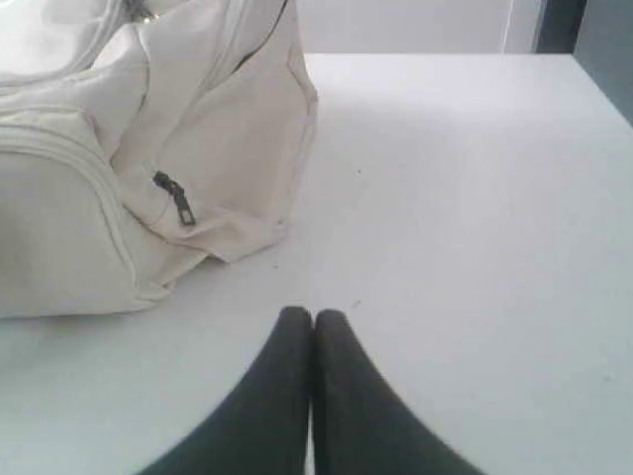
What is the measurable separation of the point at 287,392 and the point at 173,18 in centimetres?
27.5

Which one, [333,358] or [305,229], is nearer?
[333,358]

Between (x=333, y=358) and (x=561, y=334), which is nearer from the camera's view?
(x=333, y=358)

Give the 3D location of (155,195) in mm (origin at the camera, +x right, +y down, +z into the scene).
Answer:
(-90, -24, 314)

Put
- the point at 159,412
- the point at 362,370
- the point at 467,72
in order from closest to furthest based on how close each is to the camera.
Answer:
the point at 362,370 → the point at 159,412 → the point at 467,72

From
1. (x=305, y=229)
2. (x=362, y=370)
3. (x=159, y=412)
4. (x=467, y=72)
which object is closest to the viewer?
(x=362, y=370)

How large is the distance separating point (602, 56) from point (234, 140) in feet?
1.425

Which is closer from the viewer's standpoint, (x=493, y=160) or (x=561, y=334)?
(x=561, y=334)

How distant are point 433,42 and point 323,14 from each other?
5.96 inches

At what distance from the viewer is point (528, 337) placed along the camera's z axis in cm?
32.4

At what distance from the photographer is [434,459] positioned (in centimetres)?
6.9

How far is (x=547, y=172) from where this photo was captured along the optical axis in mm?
461

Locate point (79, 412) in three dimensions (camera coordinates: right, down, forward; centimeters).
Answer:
(-12.1, 8.9, 29.7)

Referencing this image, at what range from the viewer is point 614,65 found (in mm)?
562

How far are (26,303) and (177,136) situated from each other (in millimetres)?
121

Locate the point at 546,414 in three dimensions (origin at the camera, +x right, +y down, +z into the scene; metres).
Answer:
(0.112, 0.086, 0.285)

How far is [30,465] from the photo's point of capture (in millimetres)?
275

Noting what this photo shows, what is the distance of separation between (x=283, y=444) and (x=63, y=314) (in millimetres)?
284

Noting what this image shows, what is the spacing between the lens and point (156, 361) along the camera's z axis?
32.2cm

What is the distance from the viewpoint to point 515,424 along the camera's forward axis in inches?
11.08

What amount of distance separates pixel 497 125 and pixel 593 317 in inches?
9.85

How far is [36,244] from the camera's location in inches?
10.85

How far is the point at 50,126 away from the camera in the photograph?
0.250 meters
